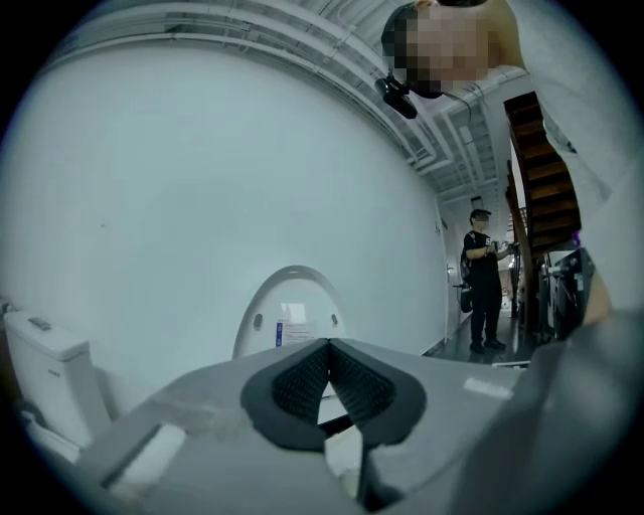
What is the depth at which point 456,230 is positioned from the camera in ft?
8.718

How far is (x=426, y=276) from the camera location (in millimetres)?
1230

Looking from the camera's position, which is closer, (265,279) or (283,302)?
(265,279)

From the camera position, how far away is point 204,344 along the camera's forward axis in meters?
0.338

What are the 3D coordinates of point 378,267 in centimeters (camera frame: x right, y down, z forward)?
(30.3, 3.4, 82.6)

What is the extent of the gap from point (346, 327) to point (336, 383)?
1.520 feet

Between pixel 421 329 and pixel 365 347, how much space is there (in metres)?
1.340

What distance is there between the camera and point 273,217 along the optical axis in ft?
1.717

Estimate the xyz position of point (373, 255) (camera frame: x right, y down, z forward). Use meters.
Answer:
(0.269, -0.027, 0.811)

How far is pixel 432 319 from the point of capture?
1235 mm

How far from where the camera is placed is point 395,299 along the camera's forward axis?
887mm

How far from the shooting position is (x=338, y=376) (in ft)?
0.290

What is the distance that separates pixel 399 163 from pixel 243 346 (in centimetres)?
194.2

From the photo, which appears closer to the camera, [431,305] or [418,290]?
[418,290]

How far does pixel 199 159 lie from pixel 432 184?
295.5cm

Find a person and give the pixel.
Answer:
(485, 278)

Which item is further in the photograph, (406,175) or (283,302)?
(406,175)

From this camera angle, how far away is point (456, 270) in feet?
6.984
